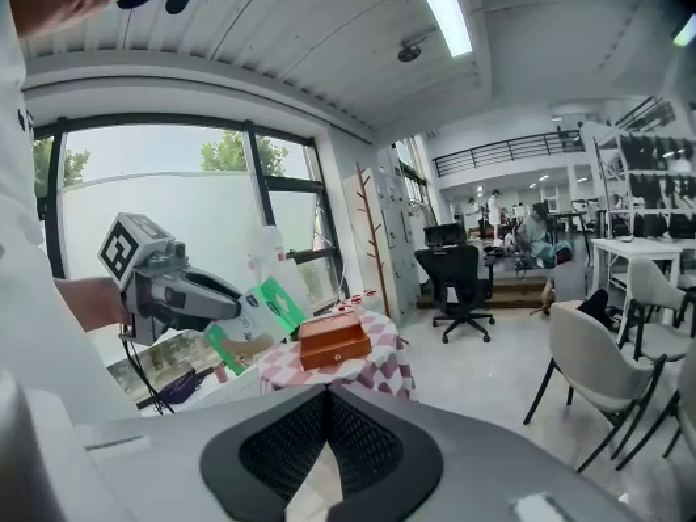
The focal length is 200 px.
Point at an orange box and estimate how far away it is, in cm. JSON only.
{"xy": [334, 339], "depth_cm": 74.9}
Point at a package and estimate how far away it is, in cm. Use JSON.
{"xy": [270, 316], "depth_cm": 22.9}
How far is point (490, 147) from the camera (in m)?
4.632
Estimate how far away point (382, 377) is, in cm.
61.7
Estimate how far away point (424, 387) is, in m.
1.286
